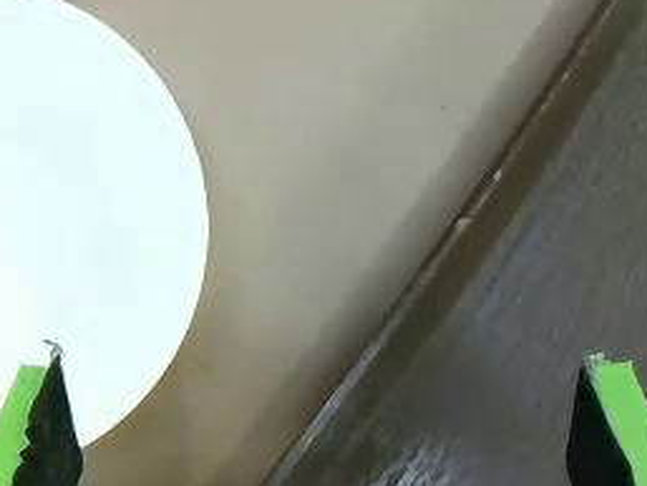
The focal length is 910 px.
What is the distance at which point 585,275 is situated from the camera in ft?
0.87

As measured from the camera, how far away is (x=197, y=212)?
206 millimetres

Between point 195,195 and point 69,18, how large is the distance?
5.0cm

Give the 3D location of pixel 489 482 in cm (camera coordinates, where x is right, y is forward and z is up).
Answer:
(4.8, 25.8, -7.0)

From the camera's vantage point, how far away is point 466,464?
0.842ft

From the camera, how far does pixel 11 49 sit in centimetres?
20.0

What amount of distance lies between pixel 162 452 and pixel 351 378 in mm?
61

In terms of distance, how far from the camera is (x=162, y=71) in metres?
0.25

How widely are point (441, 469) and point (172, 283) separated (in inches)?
3.95

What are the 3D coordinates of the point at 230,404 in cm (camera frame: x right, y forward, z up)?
(-2.6, 25.1, -4.5)

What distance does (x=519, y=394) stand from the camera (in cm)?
26.0

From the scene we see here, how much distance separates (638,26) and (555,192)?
61mm

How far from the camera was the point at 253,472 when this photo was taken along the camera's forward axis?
0.25 m

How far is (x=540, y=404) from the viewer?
0.855ft

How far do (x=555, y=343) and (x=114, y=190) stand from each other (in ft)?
0.44

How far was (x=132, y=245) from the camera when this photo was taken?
0.21 meters

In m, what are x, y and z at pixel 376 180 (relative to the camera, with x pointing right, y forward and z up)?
(0.015, 0.260, 0.018)
